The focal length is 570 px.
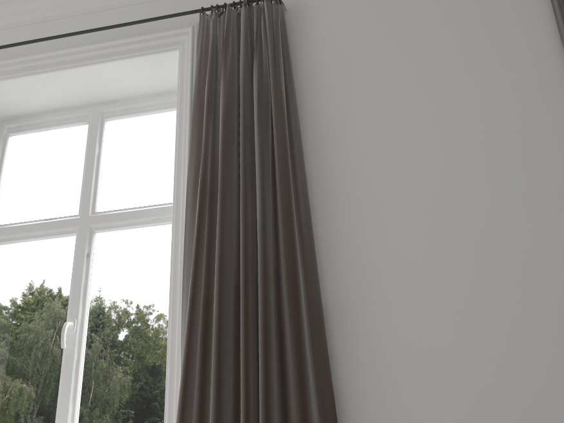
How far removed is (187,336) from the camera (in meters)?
1.85

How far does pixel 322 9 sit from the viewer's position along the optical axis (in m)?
2.45

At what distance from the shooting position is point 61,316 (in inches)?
101

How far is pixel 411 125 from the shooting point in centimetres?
214

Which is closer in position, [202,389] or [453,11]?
[202,389]

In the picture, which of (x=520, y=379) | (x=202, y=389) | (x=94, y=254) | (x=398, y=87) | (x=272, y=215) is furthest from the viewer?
(x=94, y=254)

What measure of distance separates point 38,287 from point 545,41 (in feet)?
7.83

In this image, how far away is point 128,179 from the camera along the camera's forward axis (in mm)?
2755

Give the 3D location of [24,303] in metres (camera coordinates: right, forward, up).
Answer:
(-1.16, 2.62, -0.42)

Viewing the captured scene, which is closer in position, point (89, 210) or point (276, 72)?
point (276, 72)

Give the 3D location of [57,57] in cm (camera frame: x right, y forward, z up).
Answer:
(-104, 267, 72)

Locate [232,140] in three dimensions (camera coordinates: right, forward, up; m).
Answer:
(-0.19, 2.14, 0.27)

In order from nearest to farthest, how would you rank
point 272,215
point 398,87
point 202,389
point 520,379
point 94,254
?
point 520,379, point 202,389, point 272,215, point 398,87, point 94,254

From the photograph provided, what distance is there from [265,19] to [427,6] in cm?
67

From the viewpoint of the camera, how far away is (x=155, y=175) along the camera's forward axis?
8.96ft

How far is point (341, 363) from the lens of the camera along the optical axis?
187 centimetres

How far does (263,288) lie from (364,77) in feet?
3.18

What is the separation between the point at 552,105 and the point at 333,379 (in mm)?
1251

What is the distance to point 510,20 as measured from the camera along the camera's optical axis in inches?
87.6

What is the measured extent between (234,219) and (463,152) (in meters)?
0.86

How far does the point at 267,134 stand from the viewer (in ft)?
6.96

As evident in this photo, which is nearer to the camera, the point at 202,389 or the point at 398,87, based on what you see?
the point at 202,389

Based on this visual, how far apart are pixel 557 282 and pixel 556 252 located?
103 millimetres
